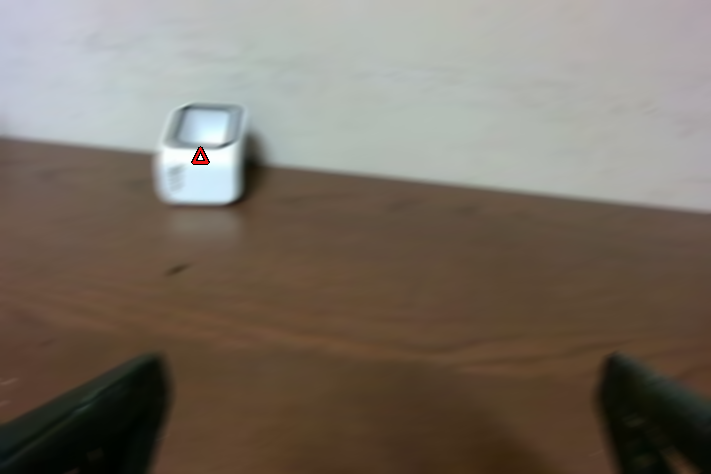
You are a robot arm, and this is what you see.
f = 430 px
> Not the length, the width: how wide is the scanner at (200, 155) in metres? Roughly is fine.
0.09
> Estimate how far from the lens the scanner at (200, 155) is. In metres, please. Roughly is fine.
0.47
